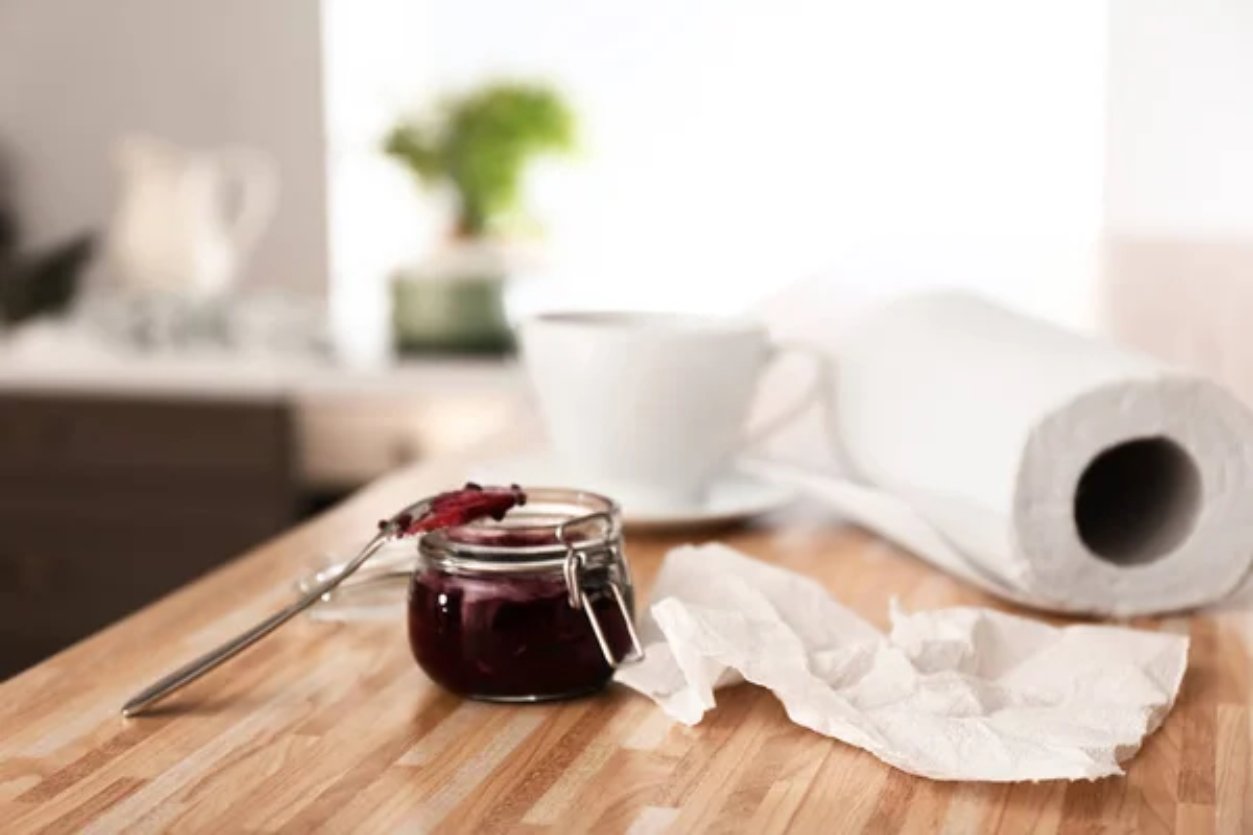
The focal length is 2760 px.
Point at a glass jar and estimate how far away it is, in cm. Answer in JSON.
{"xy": [525, 602], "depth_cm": 94.9}
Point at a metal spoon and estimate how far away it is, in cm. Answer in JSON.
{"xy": [310, 598], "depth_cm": 97.2}
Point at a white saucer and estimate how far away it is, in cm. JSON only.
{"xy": [652, 518], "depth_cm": 119.1}
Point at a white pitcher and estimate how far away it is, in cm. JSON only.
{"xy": [186, 216], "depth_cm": 275.6}
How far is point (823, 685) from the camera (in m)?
0.939
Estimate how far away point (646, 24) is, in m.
3.315
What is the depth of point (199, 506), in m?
2.469
